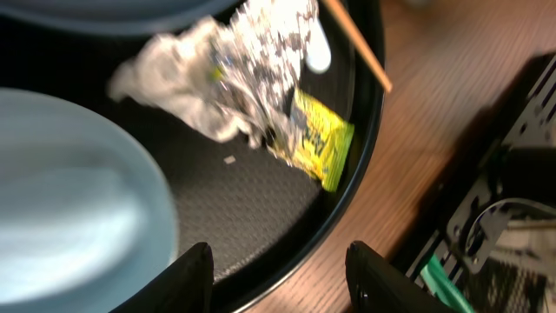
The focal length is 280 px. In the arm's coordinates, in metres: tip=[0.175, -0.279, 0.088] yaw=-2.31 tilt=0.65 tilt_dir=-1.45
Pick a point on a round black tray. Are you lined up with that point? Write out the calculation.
Round black tray: pixel (255, 209)
Spot straight below the gripper: (212, 210)
Gap right in the picture ≈ 0.030 m
Gap up in the picture ≈ -0.001 m
Picture right, in the arm's axes = (cos(yaw), sin(yaw)) = (cos(-2.31), sin(-2.31)) = (-0.674, -0.739)
Picture up, in the arm's axes = (-sin(yaw), cos(yaw)) = (0.739, -0.674)
Move = gap right × picture right + gap up × picture up = 0.030 × (-0.674, -0.739) + (-0.001) × (0.739, -0.674) = (-0.021, -0.021) m
Goal = tip + move = (0.175, -0.279) + (-0.021, -0.021) = (0.154, -0.300) m
Distance to move = √((-0.021)² + (-0.021)²) = 0.030 m
Lined up (within 0.02 m)? 0.030 ≥ 0.02, so no
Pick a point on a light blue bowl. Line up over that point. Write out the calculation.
Light blue bowl: pixel (89, 224)
Spot straight below the gripper: (212, 210)
Gap right in the picture ≈ -0.066 m
Gap up in the picture ≈ -0.002 m
Picture right, in the arm's axes = (cos(yaw), sin(yaw)) = (cos(-2.31), sin(-2.31)) = (-0.674, -0.739)
Picture up, in the arm's axes = (-sin(yaw), cos(yaw)) = (0.739, -0.674)
Move = gap right × picture right + gap up × picture up = -0.066 × (-0.674, -0.739) + (-0.002) × (0.739, -0.674) = (0.043, 0.050) m
Goal = tip + move = (0.175, -0.279) + (0.043, 0.050) = (0.218, -0.229) m
Distance to move = √(0.043² + 0.050²) = 0.066 m
Lined up before moving (within 0.02 m)? 0.066 ≥ 0.02, so no
